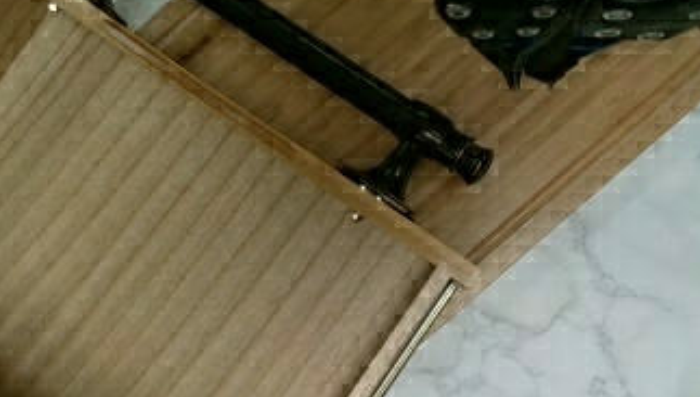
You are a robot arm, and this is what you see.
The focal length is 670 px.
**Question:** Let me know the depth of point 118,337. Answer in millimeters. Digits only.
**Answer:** 457

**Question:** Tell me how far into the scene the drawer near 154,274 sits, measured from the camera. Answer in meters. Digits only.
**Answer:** 0.457

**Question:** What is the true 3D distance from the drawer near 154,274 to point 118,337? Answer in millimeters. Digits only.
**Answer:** 48

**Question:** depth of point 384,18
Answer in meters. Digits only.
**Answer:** 0.460

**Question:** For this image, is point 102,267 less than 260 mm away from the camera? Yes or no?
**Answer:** no

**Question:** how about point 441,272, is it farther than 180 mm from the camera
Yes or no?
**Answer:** yes

